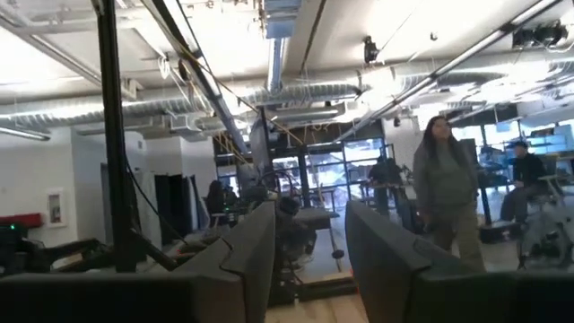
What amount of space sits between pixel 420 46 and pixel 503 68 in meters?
1.61

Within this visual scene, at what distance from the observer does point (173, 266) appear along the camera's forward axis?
2.356 ft

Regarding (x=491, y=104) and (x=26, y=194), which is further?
(x=491, y=104)

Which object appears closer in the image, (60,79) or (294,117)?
(60,79)

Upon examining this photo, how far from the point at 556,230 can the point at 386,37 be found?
2.68 m

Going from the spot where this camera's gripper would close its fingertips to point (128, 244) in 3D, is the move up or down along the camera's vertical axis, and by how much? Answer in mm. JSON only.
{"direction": "down", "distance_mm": 182}

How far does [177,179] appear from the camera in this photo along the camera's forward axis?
17.947ft

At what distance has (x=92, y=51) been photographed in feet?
9.46

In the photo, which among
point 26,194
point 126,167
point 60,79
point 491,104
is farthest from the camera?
point 491,104

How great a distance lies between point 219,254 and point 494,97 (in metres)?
6.12

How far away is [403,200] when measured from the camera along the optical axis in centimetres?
489.6

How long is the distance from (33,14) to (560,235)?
4.62m

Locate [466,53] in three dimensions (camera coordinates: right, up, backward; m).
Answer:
(2.308, 1.392, -3.663)

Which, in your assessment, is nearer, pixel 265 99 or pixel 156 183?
pixel 265 99

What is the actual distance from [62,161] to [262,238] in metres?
5.49

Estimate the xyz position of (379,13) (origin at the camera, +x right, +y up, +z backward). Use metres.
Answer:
(1.024, 1.607, -3.120)

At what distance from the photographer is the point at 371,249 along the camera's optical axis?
0.08 m

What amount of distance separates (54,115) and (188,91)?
1728 mm

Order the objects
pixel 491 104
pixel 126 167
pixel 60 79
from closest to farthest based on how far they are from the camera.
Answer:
1. pixel 126 167
2. pixel 60 79
3. pixel 491 104

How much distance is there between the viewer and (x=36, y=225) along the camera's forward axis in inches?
168.48

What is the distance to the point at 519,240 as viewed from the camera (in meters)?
2.65

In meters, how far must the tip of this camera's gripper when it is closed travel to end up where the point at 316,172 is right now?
4.97

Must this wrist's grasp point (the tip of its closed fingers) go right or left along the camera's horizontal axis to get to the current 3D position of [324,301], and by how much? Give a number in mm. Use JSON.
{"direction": "right", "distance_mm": 87}

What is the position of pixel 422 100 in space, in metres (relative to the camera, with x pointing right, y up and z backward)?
(2.463, 1.126, -5.175)

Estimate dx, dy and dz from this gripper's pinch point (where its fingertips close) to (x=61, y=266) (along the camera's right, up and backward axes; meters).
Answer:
(-0.654, -0.280, -0.723)

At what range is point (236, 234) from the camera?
0.07 metres

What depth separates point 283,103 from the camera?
14.814ft
